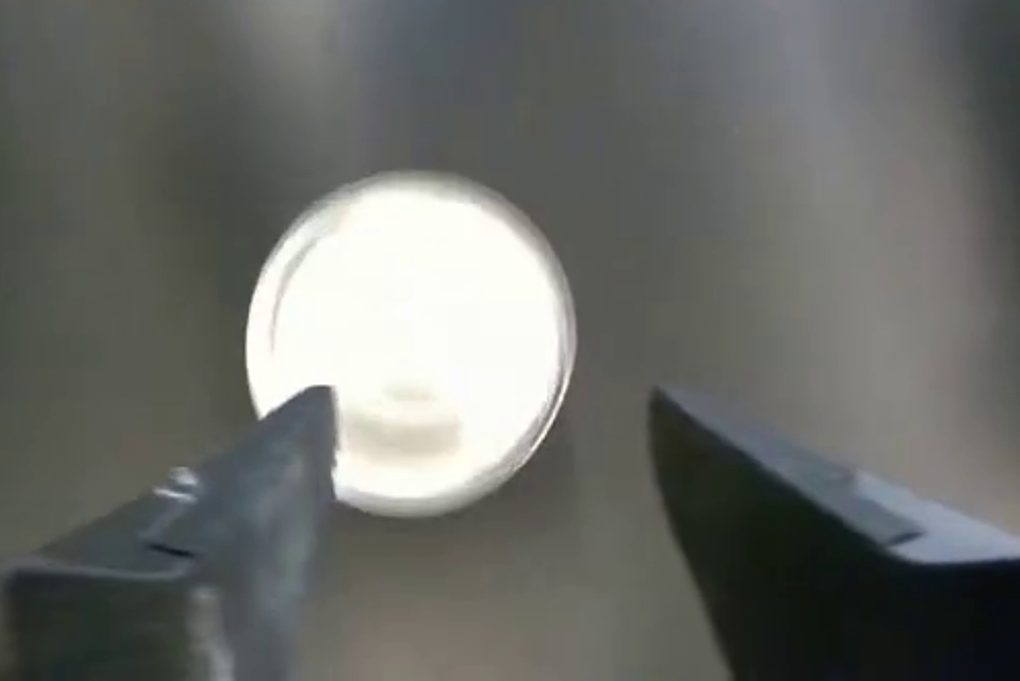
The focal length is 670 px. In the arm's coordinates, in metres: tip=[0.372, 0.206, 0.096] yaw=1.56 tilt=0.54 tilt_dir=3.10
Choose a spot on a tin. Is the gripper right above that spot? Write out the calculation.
Tin: pixel (410, 342)
Going straight down, the gripper lands at: (475, 429)
Gap right in the image ≈ -0.020 m
Gap up in the image ≈ 0.027 m
Image right, in the arm's axes = (cos(yaw), sin(yaw)) = (cos(1.56), sin(1.56)) = (0.011, 1.000)
Image up, in the arm's axes = (-sin(yaw), cos(yaw)) = (-1.000, 0.011)
Move = gap right × image right + gap up × image up = -0.020 × (0.011, 1.000) + 0.027 × (-1.000, 0.011) = (-0.027, -0.020) m
Target = tip + move = (0.372, 0.206) + (-0.027, -0.020) = (0.345, 0.186) m
Length of the move = √((-0.027)² + (-0.020)²) = 0.034 m
Lined up (within 0.02 m)? 0.034 ≥ 0.02, so no
